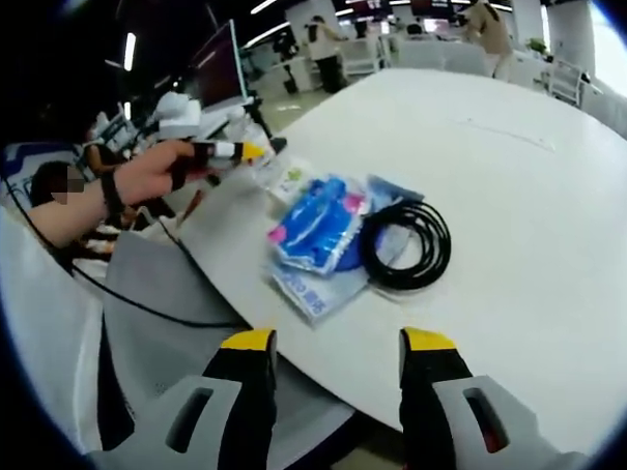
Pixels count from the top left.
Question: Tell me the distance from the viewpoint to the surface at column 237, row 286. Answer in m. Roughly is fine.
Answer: Approximately 0.30 m.

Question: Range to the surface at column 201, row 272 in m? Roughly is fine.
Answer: Depth: 0.37 m.

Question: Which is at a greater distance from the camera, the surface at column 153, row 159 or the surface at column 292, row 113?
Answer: The surface at column 292, row 113 is farther.

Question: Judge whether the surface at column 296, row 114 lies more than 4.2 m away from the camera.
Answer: no

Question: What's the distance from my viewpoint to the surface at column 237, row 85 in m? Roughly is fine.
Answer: About 0.44 m.

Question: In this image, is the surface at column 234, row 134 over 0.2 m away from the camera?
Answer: yes

